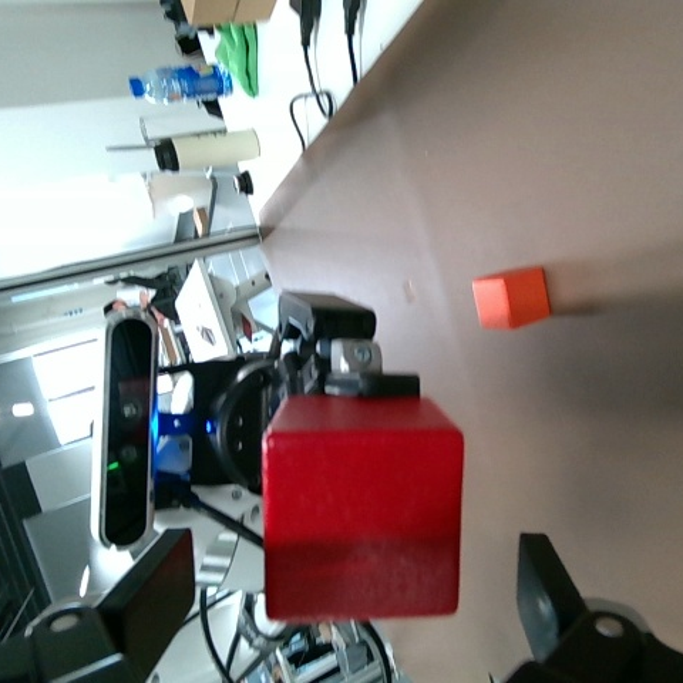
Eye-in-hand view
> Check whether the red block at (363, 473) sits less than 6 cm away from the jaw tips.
yes
